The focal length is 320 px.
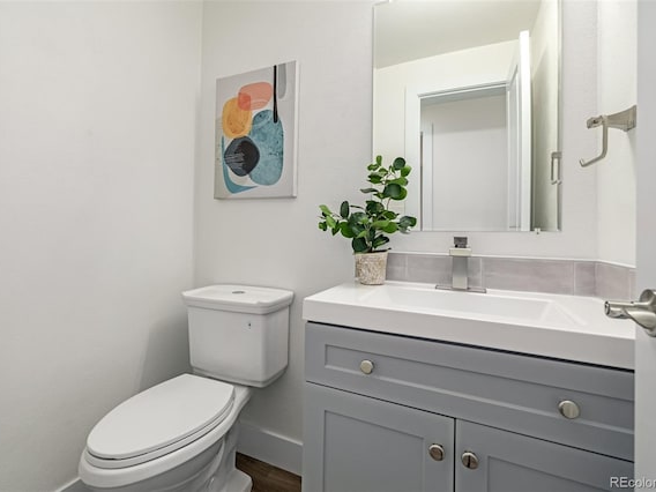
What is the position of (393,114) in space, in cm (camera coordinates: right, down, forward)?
(25, -52, 129)

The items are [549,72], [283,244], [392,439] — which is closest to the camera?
[392,439]

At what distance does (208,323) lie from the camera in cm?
131

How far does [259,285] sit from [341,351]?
0.71 m

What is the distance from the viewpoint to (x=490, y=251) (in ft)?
3.83

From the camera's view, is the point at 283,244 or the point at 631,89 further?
the point at 283,244

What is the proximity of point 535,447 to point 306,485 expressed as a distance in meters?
0.62

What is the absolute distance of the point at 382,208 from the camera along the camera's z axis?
121cm

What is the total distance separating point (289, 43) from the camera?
4.74 ft

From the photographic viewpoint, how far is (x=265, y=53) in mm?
1497

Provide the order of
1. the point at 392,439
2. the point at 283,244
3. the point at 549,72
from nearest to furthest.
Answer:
1. the point at 392,439
2. the point at 549,72
3. the point at 283,244

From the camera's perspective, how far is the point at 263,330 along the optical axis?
1.25m

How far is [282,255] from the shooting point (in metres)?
1.45

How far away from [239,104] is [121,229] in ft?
2.53

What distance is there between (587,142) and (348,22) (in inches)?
38.8

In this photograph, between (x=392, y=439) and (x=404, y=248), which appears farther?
(x=404, y=248)

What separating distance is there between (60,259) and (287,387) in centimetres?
101

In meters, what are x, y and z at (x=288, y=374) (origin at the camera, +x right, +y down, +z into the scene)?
(-0.18, 0.57, 1.44)

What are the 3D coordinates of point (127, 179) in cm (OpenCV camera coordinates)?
(-83, -27, 131)

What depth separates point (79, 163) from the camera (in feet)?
3.73

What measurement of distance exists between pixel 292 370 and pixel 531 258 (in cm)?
103

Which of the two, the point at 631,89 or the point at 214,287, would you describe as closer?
the point at 631,89

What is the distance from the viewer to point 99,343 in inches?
48.2
